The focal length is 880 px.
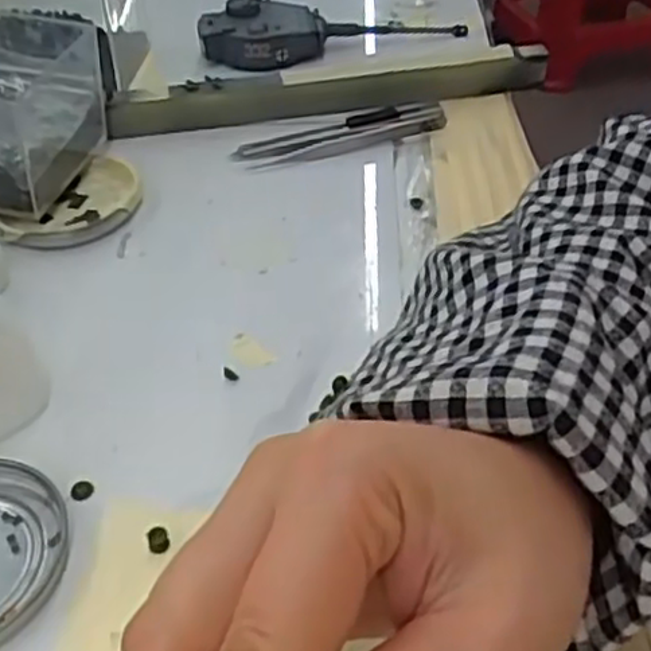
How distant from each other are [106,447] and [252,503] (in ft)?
0.62

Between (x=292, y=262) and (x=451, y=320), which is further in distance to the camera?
(x=292, y=262)

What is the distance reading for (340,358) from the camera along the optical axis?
0.39 meters

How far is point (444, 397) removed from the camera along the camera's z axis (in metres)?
0.22

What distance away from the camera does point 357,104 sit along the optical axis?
1.796 ft

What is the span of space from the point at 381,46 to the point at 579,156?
32.5 centimetres

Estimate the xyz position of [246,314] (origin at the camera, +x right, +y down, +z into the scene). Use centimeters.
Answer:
(-3.7, -0.6, 41.2)

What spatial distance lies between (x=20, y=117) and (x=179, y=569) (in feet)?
1.27

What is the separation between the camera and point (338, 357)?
39.2 cm

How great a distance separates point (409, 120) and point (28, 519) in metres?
0.32

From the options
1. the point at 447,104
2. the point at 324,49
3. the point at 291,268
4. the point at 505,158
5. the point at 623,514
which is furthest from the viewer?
the point at 324,49

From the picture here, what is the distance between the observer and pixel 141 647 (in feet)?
0.55

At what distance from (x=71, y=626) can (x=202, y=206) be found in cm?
24.2

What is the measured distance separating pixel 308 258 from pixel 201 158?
121 mm

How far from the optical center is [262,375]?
385mm

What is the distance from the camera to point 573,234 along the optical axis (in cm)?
31.0

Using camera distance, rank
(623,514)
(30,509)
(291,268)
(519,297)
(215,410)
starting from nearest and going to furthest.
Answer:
(623,514)
(519,297)
(30,509)
(215,410)
(291,268)

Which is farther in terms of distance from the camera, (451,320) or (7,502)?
(7,502)

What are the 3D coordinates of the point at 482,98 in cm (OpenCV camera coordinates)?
(10.0, -14.5, 55.5)

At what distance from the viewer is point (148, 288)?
42.9 centimetres

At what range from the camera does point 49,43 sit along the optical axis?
478mm

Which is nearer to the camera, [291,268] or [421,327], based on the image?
[421,327]

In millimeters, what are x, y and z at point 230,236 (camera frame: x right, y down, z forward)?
(-50, -47, 457)
